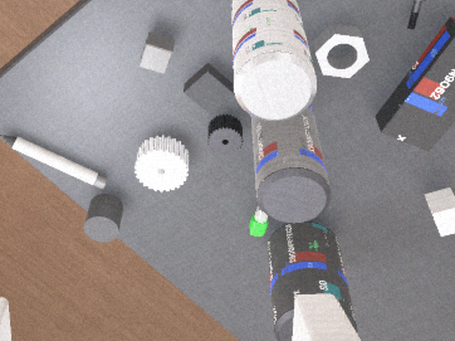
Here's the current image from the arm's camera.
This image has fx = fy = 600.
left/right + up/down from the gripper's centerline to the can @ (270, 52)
3.0 inches to the right; 0.3 inches up

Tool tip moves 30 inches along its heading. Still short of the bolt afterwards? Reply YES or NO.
NO

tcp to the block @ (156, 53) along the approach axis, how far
approximately 14.9 inches

